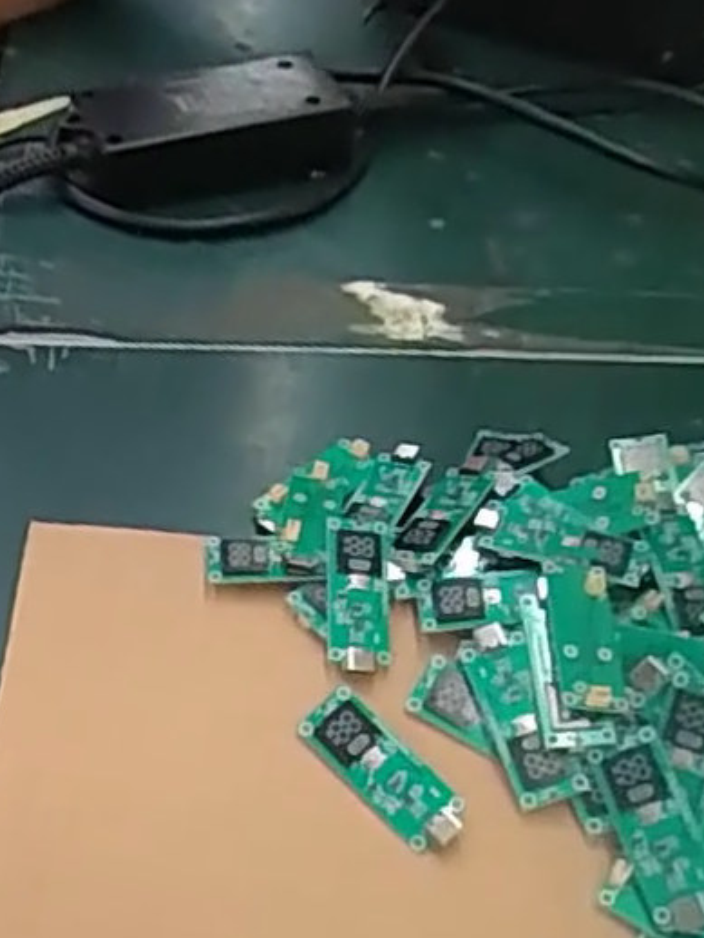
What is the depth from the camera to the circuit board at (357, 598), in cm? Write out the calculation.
Edge pixels: (359, 526), (356, 674)
Actual size across the line of sight ~ 4.5 cm
Size in pixels = sqrt((359 - 356)**2 + (674 - 526)**2) = 148 px
Focal length ~ 1150 px
Distance = focal length * actual size / size in pixels = 1150 * 4.5 / 148 = 35.0 cm
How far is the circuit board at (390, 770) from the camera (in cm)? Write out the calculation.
Edge pixels: (317, 705), (454, 843)
Actual size across the line of sight ~ 5.3 cm
Size in pixels = sqrt((454 - 317)**2 + (843 - 705)**2) = 194 px
Distance = focal length * actual size / size in pixels = 1150 * 5.3 / 194 = 31.4 cm
